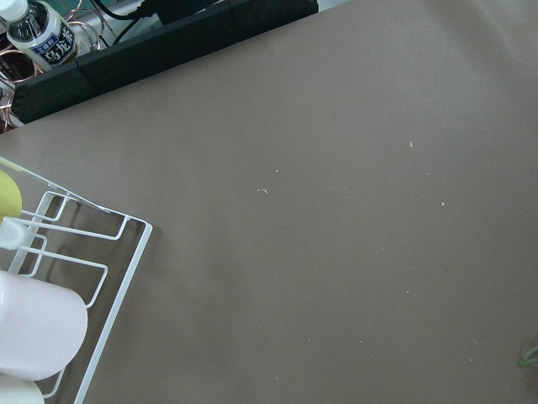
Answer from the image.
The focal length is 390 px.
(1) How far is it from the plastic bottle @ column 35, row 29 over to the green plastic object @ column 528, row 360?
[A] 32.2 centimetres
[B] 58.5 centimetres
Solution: B
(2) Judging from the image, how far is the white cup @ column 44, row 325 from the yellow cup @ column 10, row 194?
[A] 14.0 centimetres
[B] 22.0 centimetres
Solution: A
